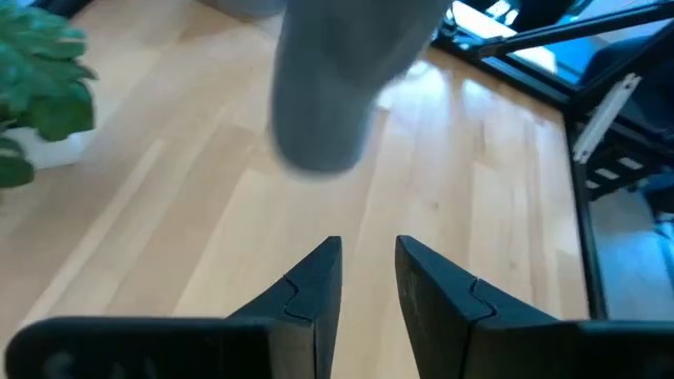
In the wrist camera image, the vertical offset of the plant at (45, 95) from the gripper's pointing line is 1.6 inches up.
Relative to my fingers, the plant at (45, 95) is on my left.
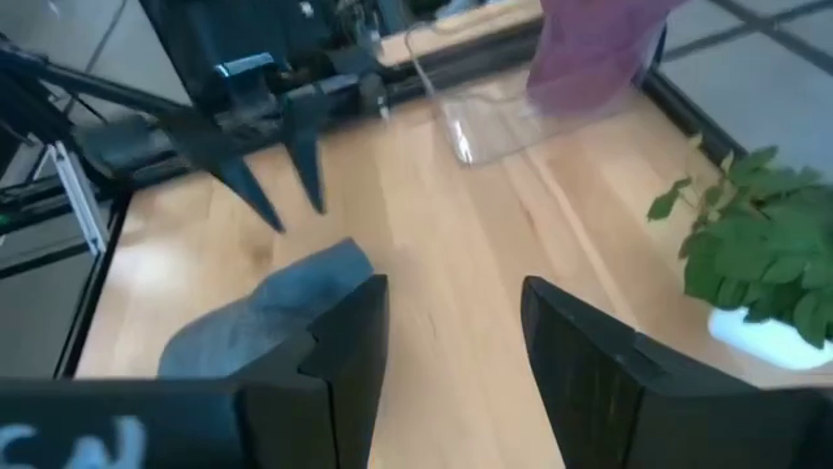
Relative to my fingers, the potted plant at (756, 249) is on my right.
